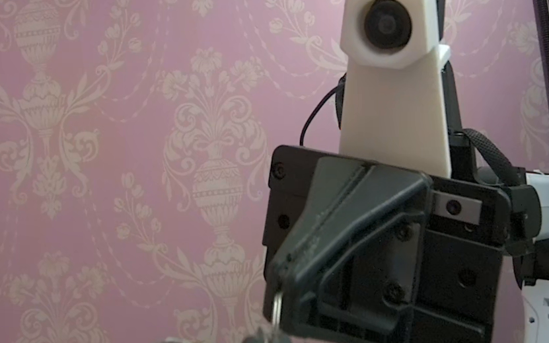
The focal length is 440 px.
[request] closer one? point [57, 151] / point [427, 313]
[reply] point [427, 313]
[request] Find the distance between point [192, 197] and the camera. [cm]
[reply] 71 centimetres
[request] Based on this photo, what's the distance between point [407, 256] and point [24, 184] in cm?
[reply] 72 centimetres
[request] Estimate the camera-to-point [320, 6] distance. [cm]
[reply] 68 centimetres
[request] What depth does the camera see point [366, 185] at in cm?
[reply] 16 centimetres
